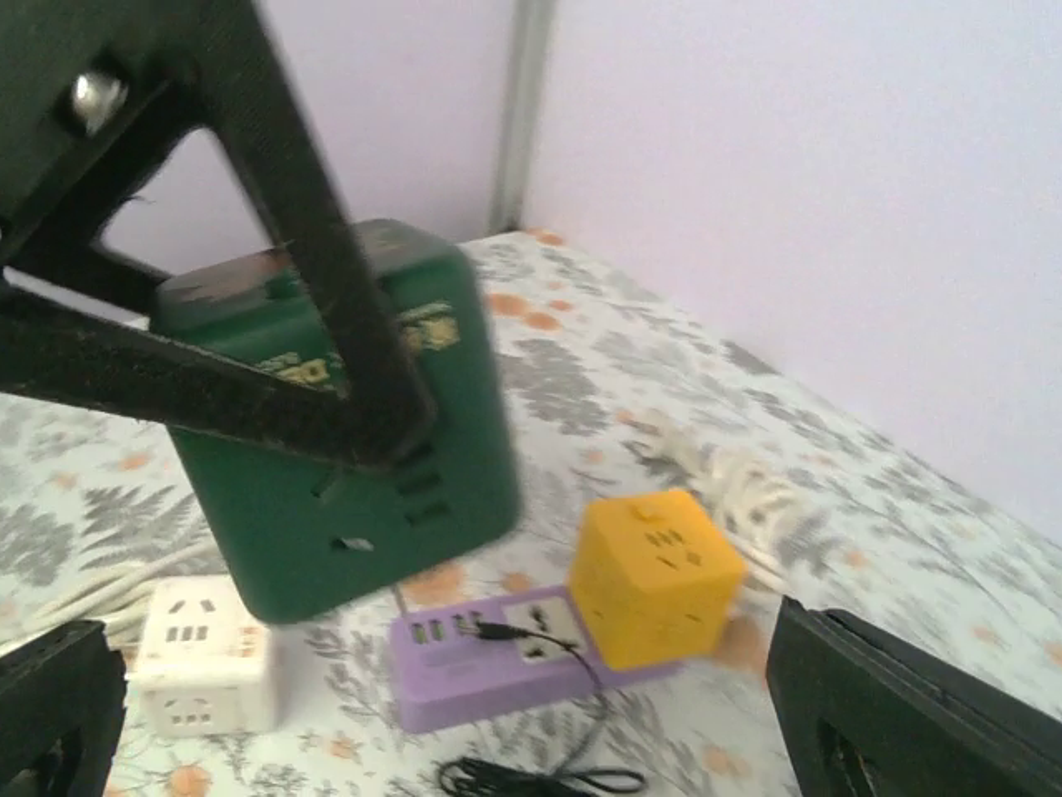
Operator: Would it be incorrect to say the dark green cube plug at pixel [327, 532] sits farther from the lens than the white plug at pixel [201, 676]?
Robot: Yes
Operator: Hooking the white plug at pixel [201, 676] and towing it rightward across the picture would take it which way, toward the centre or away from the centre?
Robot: Toward the centre
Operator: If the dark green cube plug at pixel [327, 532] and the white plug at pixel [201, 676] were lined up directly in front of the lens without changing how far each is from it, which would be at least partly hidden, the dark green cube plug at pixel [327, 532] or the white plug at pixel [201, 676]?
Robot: The white plug
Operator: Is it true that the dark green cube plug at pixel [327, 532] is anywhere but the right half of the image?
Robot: Yes
